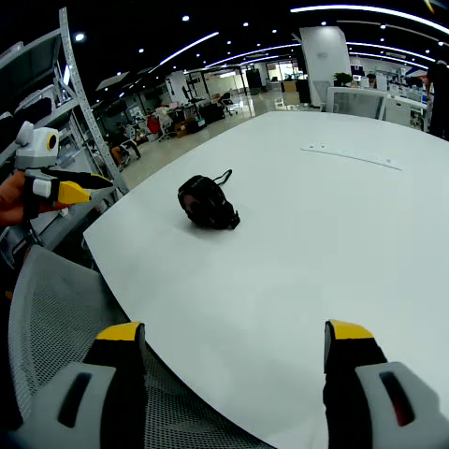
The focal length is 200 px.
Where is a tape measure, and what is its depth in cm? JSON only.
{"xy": [207, 201], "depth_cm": 30.4}
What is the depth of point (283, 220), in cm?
32.3
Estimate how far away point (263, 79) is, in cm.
487.5
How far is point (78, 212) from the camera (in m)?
0.811
